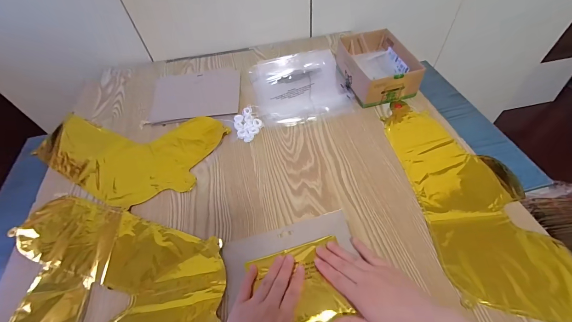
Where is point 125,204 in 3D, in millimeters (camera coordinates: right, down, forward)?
(-278, 76, 448)

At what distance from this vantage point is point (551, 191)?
2.283ft

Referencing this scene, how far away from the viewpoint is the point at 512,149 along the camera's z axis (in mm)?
498

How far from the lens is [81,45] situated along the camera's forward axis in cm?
112.0

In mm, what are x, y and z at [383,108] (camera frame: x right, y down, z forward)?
(211, -114, 559)

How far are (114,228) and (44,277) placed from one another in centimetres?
11.1

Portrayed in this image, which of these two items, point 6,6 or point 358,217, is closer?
point 358,217

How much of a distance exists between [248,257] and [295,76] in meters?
0.45

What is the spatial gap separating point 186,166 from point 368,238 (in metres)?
0.35

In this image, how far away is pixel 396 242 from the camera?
1.259 ft

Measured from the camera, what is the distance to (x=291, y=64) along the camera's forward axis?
2.250ft

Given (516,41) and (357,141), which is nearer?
(357,141)

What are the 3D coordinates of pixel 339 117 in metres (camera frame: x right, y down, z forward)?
(0.113, -0.092, 0.551)

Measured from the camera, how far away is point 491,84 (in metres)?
1.27

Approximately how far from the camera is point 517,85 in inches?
47.92

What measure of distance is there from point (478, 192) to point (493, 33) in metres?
1.14

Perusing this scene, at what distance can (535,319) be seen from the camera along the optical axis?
31.4 centimetres

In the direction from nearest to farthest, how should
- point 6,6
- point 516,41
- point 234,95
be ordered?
point 234,95, point 6,6, point 516,41

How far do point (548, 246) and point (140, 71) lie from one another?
92.9 centimetres

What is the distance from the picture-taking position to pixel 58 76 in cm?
101.0

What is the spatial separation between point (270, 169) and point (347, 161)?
14.5 cm

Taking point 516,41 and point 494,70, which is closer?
point 516,41

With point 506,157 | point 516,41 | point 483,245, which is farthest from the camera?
point 516,41
